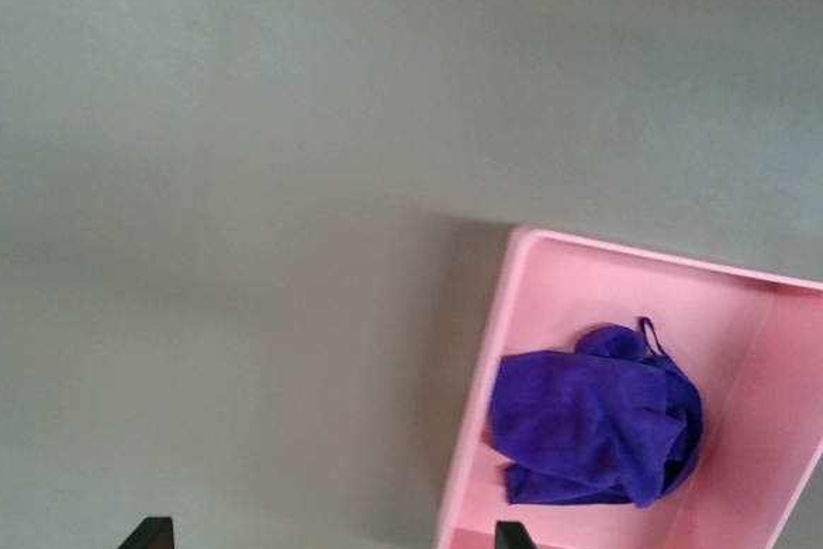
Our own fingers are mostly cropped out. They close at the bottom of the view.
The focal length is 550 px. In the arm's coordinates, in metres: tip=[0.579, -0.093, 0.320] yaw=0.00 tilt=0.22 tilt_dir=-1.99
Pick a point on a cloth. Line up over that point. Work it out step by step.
Cloth: pixel (600, 424)
Where the gripper would land: (392, 288)
Offset right in the image ≈ 0.176 m
Offset up in the image ≈ -0.108 m
Image right, in the arm's axes = (cos(yaw), sin(yaw)) = (cos(0.00), sin(0.00)) = (1.000, 0.000)
Image up, in the arm's axes = (-sin(yaw), cos(yaw)) = (0.000, 1.000)
Move = offset right * image right + offset up * image up = 0.176 * (1.000, 0.000) + (-0.108) * (0.000, 1.000) = (0.176, -0.108) m
Target = tip + move = (0.579, -0.093) + (0.176, -0.108) = (0.755, -0.201) m
Length of the move = sqrt(0.176^2 + (-0.108)^2) = 0.206 m
Lined up before moving (within 0.02 m)? 0.206 >= 0.02, so no
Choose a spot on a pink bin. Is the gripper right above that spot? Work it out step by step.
Pink bin: pixel (743, 331)
Where the gripper would land: (392, 288)
Offset right in the image ≈ 0.297 m
Offset up in the image ≈ -0.035 m
Image right, in the arm's axes = (cos(yaw), sin(yaw)) = (cos(0.00), sin(0.00)) = (1.000, 0.000)
Image up, in the arm's axes = (-sin(yaw), cos(yaw)) = (0.000, 1.000)
Move = offset right * image right + offset up * image up = 0.297 * (1.000, 0.000) + (-0.035) * (0.000, 1.000) = (0.297, -0.035) m
Target = tip + move = (0.579, -0.093) + (0.297, -0.035) = (0.876, -0.128) m
Length of the move = sqrt(0.297^2 + (-0.035)^2) = 0.299 m
Lined up (within 0.02 m)? 0.299 >= 0.02, so no
